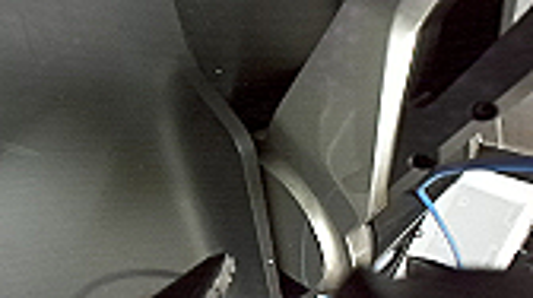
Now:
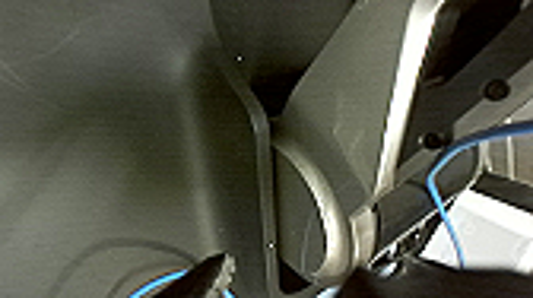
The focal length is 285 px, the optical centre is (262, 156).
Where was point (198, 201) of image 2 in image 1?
[191, 224]
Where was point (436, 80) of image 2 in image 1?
[423, 96]
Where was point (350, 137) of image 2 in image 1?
[338, 159]
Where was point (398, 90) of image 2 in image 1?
[383, 113]
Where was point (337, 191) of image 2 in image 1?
[329, 211]
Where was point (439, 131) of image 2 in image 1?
[427, 151]
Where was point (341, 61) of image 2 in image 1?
[322, 82]
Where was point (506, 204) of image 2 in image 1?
[497, 173]
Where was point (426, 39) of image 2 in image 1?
[408, 63]
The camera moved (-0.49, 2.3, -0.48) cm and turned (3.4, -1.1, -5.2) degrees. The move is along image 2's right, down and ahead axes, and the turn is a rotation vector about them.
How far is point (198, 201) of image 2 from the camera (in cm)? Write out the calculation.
In image 1: (191, 224)
Lens distortion: small
Corrected for the turn = (191, 224) rotated by (-3.4, 1.1, 5.2) degrees = (189, 235)
Disparity in y = 235 - 201 = 34 px
Pixels from centre = 235 - 156 = 79 px
Depth = (focal length * move down - pixels from centre * move ahead) / disparity = (285 * 2.3 - 79 * (-0.48)) / 34 = (655.5 - (-37.92)) / 34 = 693.42 / 34 = 20.4 cm
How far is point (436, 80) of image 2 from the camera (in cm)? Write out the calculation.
In image 1: (423, 96)
Lens distortion: small
Corrected for the turn = (423, 96) rotated by (-3.4, 1.1, 5.2) degrees = (433, 128)
Disparity in y = 128 - 80 = 48 px
Pixels from centre = 128 - 156 = -28 px
Depth = (focal length * move down - pixels from centre * move ahead) / disparity = (285 * 2.3 - (-28) * (-0.48)) / 48 = (655.5 - 13.44) / 48 = 642.06 / 48 = 13.4 cm
